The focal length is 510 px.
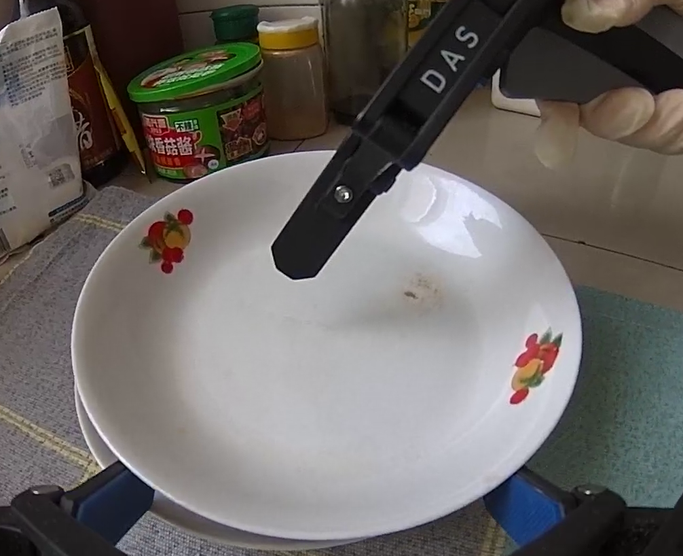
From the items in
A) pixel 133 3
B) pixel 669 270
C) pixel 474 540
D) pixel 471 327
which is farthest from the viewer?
pixel 133 3

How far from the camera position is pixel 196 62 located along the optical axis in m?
0.36

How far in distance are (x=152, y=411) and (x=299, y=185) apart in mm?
122

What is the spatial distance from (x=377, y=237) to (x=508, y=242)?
0.198ft

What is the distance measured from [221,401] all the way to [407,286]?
0.09 meters

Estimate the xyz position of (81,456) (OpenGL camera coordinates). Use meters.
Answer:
(-0.111, -0.074, -0.185)

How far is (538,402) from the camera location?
0.14 m

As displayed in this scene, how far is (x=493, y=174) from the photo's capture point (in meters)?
0.36

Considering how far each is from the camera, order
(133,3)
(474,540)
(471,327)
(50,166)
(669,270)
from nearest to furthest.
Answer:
(474,540), (471,327), (669,270), (50,166), (133,3)

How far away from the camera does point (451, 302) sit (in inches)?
7.83

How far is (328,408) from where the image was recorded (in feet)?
0.56

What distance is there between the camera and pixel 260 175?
225mm

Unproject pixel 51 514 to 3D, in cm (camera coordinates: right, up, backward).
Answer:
(-5.4, -4.3, -7.5)

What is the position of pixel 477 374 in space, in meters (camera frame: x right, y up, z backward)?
(0.049, -0.034, -0.174)

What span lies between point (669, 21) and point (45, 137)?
36.4cm

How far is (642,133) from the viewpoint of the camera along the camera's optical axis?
0.17 m

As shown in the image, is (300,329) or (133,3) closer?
(300,329)

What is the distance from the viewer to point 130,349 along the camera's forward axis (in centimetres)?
17.3

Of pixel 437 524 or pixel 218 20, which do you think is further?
pixel 218 20

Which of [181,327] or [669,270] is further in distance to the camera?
[669,270]

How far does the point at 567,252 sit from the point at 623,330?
0.222 ft

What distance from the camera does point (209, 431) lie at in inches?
6.29

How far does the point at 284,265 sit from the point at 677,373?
0.640 ft
